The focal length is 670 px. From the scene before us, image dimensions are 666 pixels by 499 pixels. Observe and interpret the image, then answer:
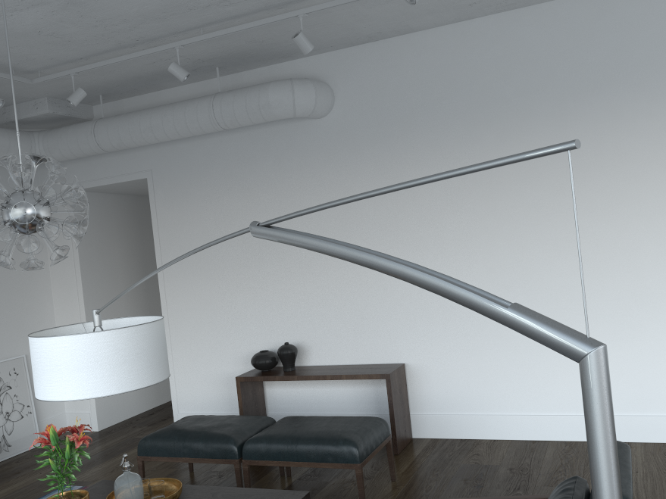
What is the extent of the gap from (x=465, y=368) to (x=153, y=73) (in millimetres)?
3537

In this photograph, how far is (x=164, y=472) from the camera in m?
5.27

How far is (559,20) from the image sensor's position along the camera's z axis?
191 inches

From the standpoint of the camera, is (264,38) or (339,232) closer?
(264,38)

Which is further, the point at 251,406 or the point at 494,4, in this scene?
the point at 251,406

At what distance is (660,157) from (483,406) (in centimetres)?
223

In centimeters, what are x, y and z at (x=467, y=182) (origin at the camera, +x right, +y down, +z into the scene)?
(103, -51, 518)

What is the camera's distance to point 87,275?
6850 millimetres

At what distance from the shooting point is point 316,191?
18.6 ft

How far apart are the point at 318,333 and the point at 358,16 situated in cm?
259

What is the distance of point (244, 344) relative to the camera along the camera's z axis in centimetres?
605

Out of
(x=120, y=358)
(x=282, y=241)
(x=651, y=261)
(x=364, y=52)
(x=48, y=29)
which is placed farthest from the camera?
(x=364, y=52)

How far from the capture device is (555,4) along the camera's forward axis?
15.9ft

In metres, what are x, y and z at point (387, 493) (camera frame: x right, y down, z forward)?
(0.35, 1.58, 4.35)

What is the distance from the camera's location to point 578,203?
4.87m

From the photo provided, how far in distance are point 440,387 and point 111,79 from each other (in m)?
3.76

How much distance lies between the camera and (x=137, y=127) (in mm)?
5842

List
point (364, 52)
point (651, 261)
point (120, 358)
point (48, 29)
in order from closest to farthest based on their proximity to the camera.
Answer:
1. point (120, 358)
2. point (48, 29)
3. point (651, 261)
4. point (364, 52)

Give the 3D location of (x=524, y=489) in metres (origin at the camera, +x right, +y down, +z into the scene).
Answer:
(1.19, 1.49, 4.17)

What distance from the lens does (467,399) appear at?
5.27 meters

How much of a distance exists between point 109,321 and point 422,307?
3289mm

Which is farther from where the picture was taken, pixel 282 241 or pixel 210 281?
pixel 210 281

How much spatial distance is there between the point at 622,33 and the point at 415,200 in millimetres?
1884
